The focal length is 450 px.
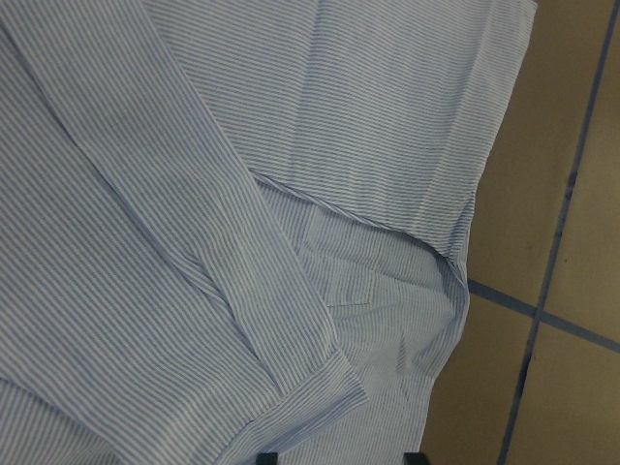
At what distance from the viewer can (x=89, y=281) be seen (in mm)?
209

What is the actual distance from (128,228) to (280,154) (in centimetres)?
9.4

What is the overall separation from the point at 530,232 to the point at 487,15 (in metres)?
0.181

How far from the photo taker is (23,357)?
193mm

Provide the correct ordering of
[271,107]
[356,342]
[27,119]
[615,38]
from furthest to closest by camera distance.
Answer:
[615,38], [356,342], [271,107], [27,119]

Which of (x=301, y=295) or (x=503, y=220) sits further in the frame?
(x=503, y=220)

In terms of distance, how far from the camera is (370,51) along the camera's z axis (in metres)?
0.292

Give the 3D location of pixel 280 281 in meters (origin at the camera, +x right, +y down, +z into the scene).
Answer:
(-0.017, 0.026, 0.257)

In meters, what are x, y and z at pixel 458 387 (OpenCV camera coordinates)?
(0.116, 0.119, 0.351)

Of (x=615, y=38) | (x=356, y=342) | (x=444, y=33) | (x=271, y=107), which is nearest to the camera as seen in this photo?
(x=271, y=107)

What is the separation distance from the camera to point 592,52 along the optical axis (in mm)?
427

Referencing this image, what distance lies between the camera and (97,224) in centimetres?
21.1

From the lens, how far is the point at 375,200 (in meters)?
0.294

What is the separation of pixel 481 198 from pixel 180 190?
23.8 centimetres

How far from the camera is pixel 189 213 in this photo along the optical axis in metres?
0.231

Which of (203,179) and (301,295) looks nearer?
(203,179)

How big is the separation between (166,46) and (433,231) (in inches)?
8.09

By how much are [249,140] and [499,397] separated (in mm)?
297

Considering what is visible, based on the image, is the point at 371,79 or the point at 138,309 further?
the point at 371,79

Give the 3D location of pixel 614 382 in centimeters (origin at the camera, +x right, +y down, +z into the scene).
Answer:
(32.0, 15.5, 47.2)

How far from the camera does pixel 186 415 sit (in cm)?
21.9

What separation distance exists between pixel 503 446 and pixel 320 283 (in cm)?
24.1

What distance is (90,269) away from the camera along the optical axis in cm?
21.0
